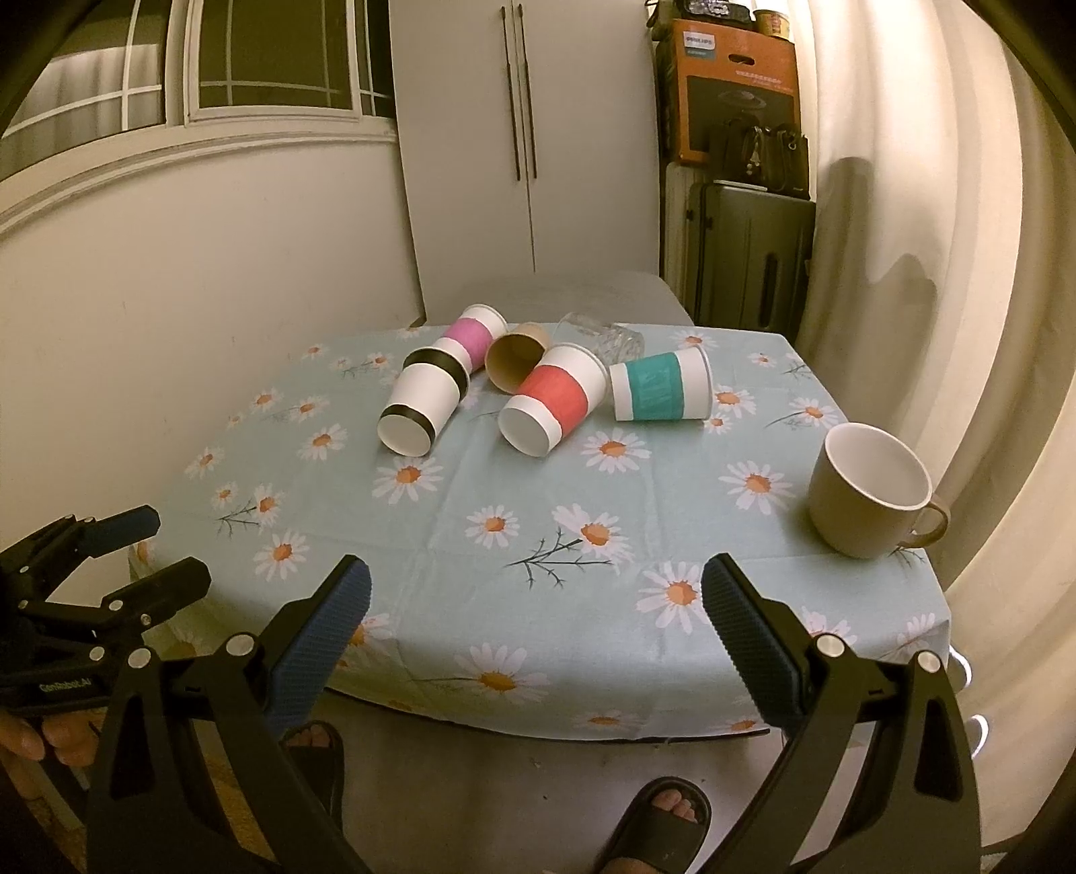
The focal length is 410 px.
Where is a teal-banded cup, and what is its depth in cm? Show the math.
Position in the image: (674, 384)
Endpoints: (658, 355), (666, 419)
Size in the image = √((666 - 658)² + (419 - 355)²) = 64 px
Physical size ≈ 5.9 cm
Depth = focal length · physical size / size in the image = 410 · 5.9 / 64 = 37.8 cm
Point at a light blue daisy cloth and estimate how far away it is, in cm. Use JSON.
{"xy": [539, 605], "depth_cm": 24.8}
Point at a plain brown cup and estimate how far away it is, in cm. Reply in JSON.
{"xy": [849, 508], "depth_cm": 21.3}
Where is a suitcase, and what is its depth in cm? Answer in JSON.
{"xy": [748, 238], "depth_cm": 91.3}
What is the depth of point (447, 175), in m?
1.338
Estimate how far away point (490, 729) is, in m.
0.291
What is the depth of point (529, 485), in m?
0.336
